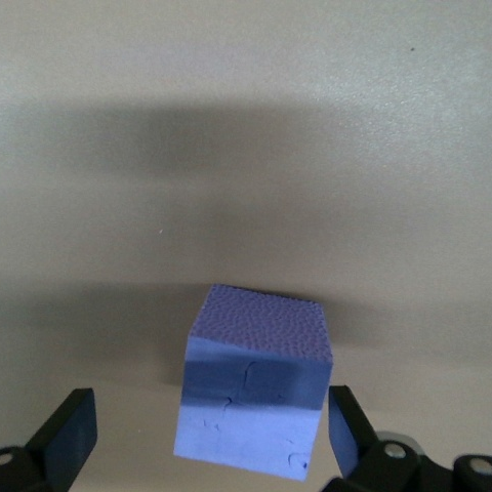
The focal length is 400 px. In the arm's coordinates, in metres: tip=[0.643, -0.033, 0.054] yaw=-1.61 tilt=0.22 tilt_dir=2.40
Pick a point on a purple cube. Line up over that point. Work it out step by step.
Purple cube: at (256, 381)
Going straight down, the gripper lands at: (214, 387)
Error right in the picture ≈ 0.017 m
Error up in the picture ≈ 0.004 m
Picture right, in the arm's axes = (cos(yaw), sin(yaw)) = (cos(-1.61), sin(-1.61)) = (-0.039, -0.999)
Picture up, in the arm's axes = (-sin(yaw), cos(yaw)) = (0.999, -0.039)
Move = error right * picture right + error up * picture up = 0.017 * (-0.039, -0.999) + 0.004 * (0.999, -0.039) = (0.003, -0.017) m
Goal = tip + move = (0.643, -0.033) + (0.003, -0.017) = (0.646, -0.050) m
Length of the move = sqrt(0.003^2 + (-0.017)^2) = 0.017 m
Lined up before the move (within 0.02 m)? 0.017 < 0.02, so yes
